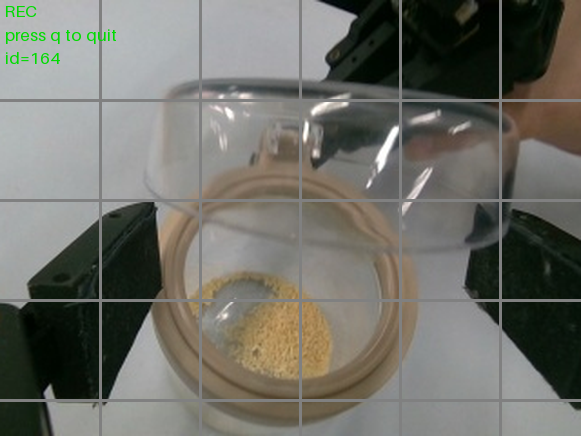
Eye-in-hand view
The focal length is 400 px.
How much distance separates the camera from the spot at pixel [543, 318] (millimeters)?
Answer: 78 mm
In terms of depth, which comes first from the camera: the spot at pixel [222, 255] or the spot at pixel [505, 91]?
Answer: the spot at pixel [505, 91]
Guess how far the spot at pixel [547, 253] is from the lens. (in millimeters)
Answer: 77 mm
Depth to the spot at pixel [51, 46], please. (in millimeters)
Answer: 269 mm
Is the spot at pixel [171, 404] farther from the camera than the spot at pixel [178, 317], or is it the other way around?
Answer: the spot at pixel [171, 404]
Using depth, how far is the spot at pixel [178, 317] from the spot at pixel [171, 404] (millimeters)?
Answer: 97 mm
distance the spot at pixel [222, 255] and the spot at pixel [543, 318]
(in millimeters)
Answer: 161 mm
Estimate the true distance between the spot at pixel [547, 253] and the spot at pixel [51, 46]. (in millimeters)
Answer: 317 mm
